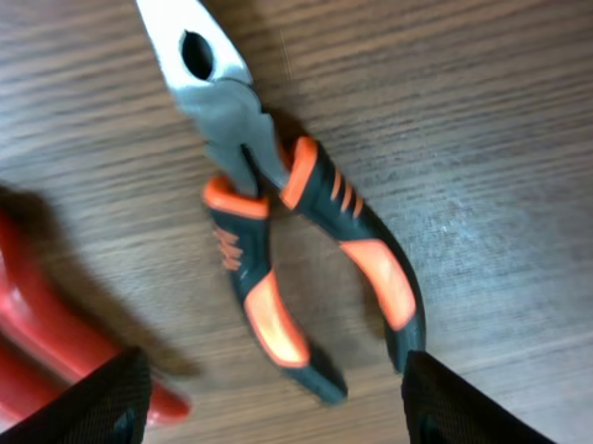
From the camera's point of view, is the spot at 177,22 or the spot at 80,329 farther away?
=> The spot at 80,329
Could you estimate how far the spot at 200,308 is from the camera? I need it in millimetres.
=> 136 millimetres
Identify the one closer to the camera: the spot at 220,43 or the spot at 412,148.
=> The spot at 220,43
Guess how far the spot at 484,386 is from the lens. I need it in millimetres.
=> 170 millimetres
